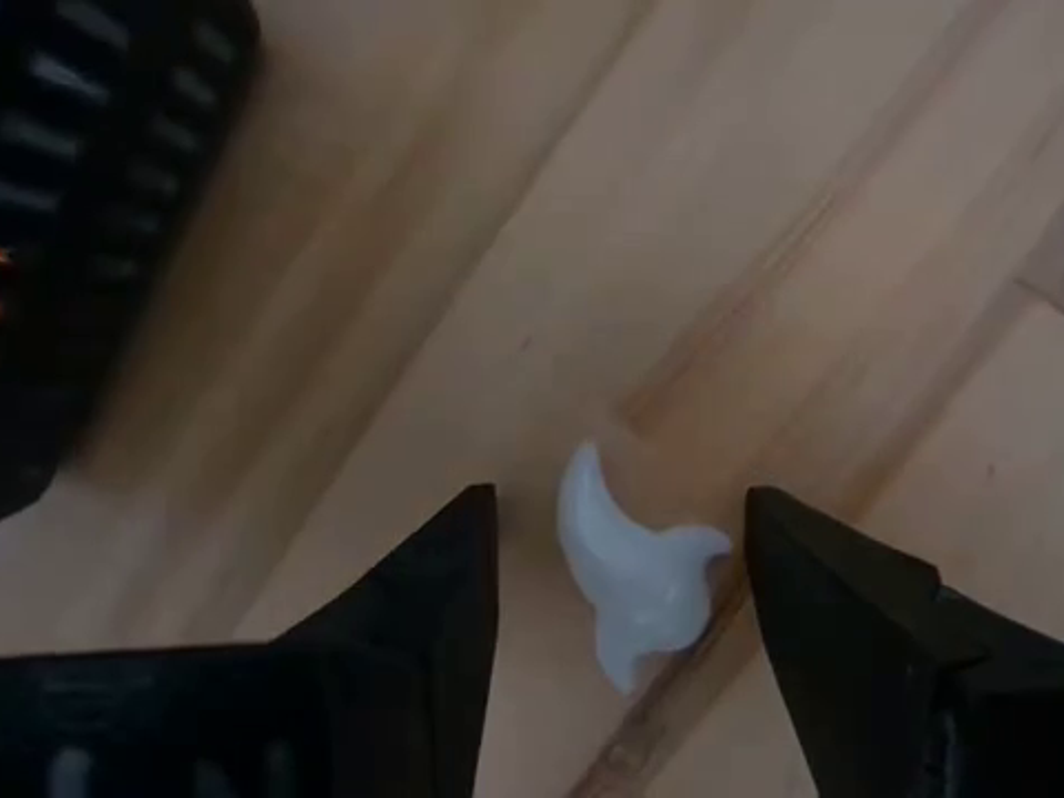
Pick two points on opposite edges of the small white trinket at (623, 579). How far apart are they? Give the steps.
Physical size ≈ 2.6 cm
Opposite edges: (556, 533), (703, 633)
Size in the image = √((703 - 556)² + (633 - 533)²) = 178 px
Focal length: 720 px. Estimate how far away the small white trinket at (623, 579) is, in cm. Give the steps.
Depth = focal length · physical size / size in the image = 720 · 2.6 / 178 = 10.5 cm
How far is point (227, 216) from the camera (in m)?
0.109
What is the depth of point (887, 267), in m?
0.102
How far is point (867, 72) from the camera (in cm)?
10.1
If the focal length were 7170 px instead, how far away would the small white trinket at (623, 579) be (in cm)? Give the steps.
Depth = focal length · physical size / size in the image = 7170 · 2.6 / 178 = 104.7 cm
